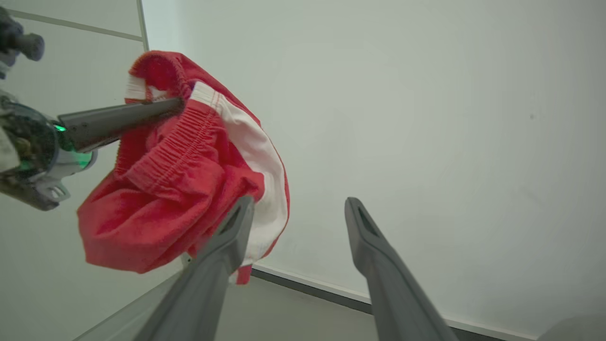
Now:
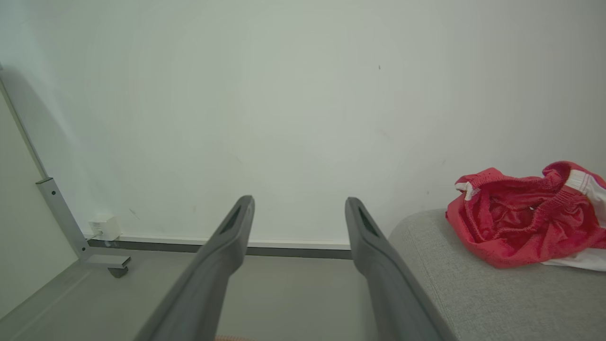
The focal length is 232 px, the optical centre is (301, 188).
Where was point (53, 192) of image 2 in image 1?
hidden
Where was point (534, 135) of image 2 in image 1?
out of view
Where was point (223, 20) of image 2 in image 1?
[344, 65]
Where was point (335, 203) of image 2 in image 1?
[449, 262]
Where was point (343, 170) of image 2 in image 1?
[465, 225]
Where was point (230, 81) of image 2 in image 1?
[344, 123]
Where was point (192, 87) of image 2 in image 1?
[305, 128]
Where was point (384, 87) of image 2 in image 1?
[534, 131]
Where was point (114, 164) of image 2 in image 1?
hidden
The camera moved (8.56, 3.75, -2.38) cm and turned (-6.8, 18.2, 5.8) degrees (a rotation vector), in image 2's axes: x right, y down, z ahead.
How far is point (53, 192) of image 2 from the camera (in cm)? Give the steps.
Match in image 1: hidden, so can't triangulate
Depth by eye ≈ 70.6 cm
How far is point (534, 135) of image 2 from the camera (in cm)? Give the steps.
Match in image 1: out of view, so can't triangulate
Depth by eye ≈ 55.7 cm
